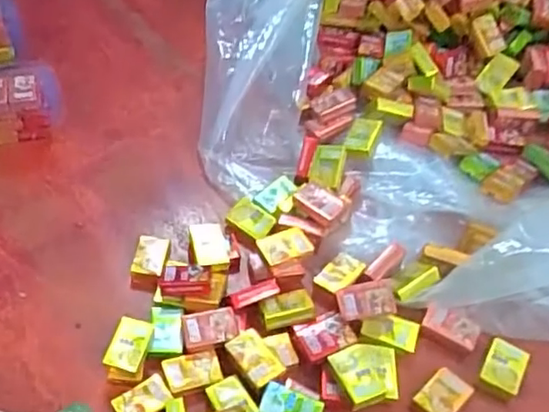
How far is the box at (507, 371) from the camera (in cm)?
28.7
